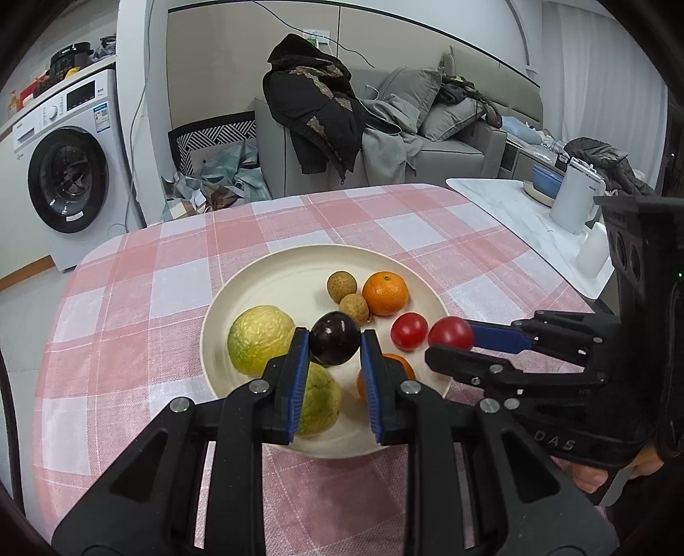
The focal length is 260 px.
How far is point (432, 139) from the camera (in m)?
1.219
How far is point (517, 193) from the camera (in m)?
0.786
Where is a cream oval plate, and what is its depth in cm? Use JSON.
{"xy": [290, 279], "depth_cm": 25.0}
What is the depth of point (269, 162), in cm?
115.2
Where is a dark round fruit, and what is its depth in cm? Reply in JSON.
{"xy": [336, 335], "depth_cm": 11.2}
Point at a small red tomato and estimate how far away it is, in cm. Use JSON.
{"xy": [409, 329], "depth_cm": 18.9}
